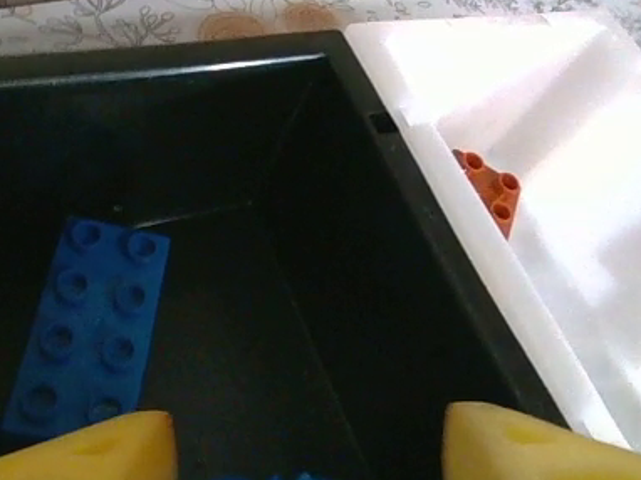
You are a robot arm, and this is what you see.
Along the tool axis, the black rectangular plastic tray at column 309, row 182 sits beyond the tool tip by 111 mm.
